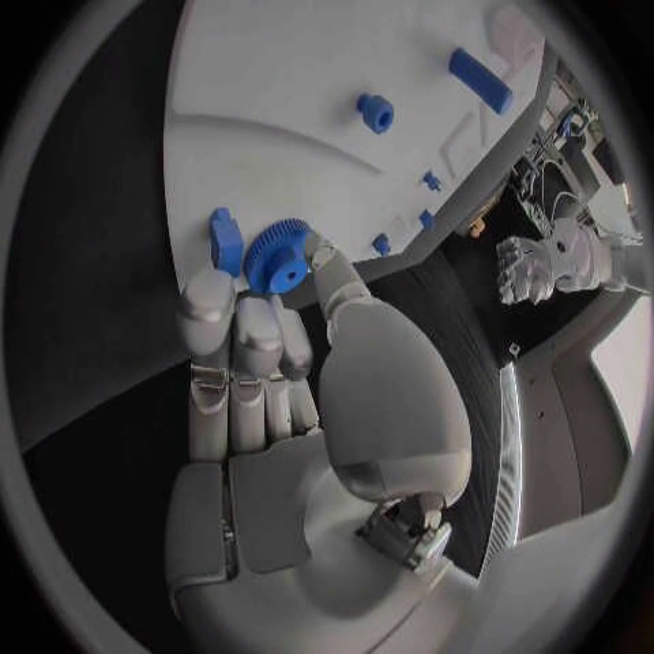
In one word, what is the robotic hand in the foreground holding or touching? Gear
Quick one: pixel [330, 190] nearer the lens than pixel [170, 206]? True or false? False.
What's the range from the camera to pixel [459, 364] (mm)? Around 1153 mm.
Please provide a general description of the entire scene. A grey robotic hand with jointed fingers reaches towards a pale surface on which several blue parts are scattered. A second robotic hand is visible on the right, near some cables and equipment. The round view of the lens is surrounded by a dark border.
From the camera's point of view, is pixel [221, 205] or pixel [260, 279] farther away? Pixel [260, 279], it's more distant.
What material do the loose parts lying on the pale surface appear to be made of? They appear to be made of plastic.
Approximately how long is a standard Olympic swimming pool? Fifty metres
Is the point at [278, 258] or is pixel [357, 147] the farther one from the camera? It would be the point at [278, 258].
